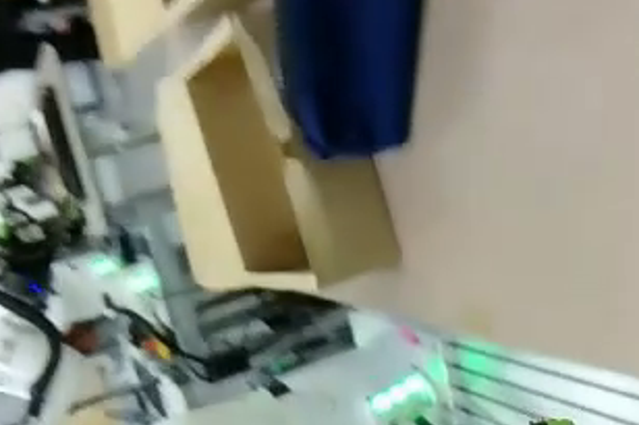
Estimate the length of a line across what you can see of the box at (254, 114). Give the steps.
Actual span ≈ 24.8 cm
Edges: (227, 19), (305, 291)
Span in pixels = √((305 - 227)² + (291 - 19)²) = 283 px
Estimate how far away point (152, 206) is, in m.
2.470
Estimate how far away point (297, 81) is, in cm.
53.5
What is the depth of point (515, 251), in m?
0.507
